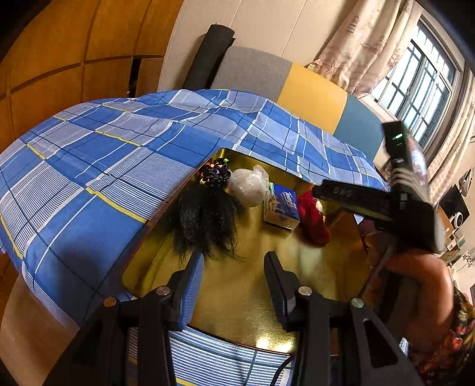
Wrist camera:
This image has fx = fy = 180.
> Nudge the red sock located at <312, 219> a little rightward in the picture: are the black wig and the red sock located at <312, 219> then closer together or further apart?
further apart
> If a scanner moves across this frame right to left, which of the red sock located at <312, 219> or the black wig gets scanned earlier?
the red sock
